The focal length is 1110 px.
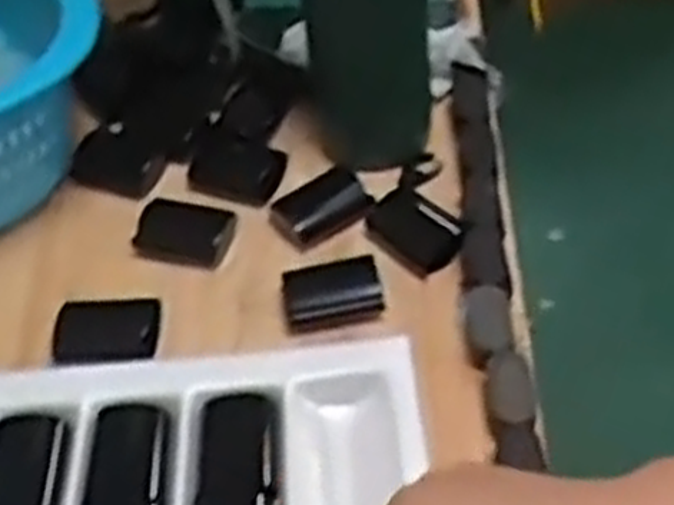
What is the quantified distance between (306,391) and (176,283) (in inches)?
3.94

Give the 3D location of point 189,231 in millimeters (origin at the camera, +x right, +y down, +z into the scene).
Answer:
(-76, -11, 579)

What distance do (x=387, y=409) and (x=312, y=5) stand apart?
210 millimetres

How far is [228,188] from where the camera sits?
1.988 feet

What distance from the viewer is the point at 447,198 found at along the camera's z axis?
1.898 ft

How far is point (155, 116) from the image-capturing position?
2.112 feet

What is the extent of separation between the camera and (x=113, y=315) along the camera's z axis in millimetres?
545

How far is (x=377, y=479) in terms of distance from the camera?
1.544 ft

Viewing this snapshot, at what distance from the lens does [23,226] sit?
2.002 feet

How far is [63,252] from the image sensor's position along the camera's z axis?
58.6 cm

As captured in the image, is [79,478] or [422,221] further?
[422,221]

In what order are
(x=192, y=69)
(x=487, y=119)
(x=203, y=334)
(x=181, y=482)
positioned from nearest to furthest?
(x=181, y=482) < (x=203, y=334) < (x=487, y=119) < (x=192, y=69)

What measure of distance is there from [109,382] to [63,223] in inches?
5.11

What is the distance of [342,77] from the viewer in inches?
23.08

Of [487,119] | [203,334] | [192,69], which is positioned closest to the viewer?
[203,334]

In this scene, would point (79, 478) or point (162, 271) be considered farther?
point (162, 271)

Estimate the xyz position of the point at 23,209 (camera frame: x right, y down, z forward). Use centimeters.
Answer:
(-16.9, -2.3, 60.1)

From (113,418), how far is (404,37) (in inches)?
9.64

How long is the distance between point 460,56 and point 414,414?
0.237 metres

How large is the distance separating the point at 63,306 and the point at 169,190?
88 millimetres

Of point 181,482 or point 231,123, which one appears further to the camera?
point 231,123

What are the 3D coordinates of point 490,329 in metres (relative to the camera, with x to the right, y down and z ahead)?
(0.070, 0.035, 0.511)

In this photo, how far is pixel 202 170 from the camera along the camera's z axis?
24.34 inches
